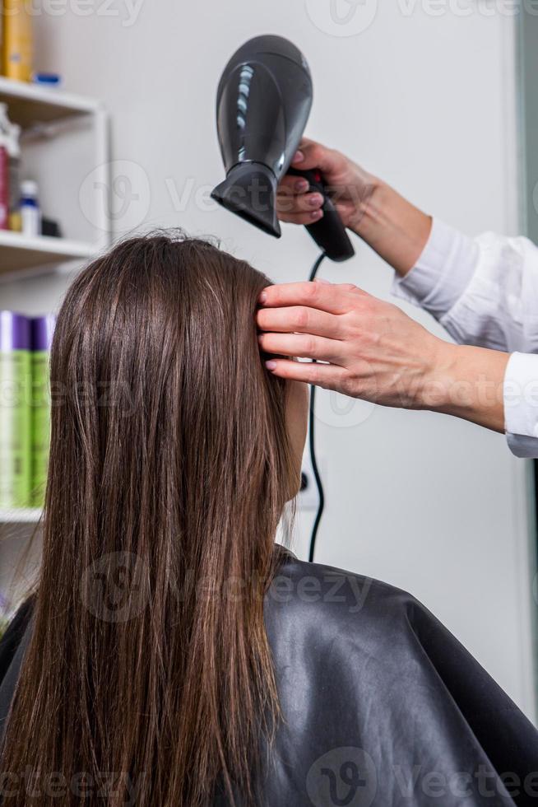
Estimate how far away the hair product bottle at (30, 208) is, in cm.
165.1
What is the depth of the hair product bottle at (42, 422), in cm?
158.7
